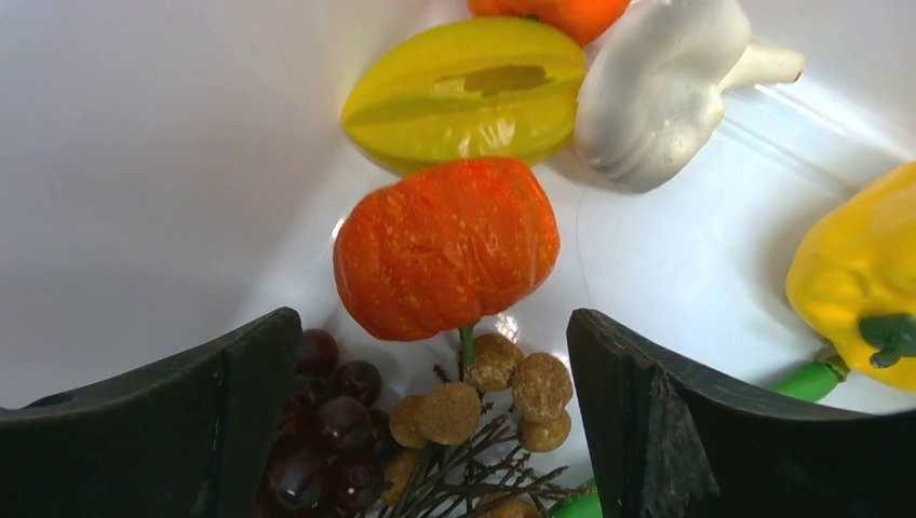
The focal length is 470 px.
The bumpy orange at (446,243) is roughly 4.7 centimeters across.
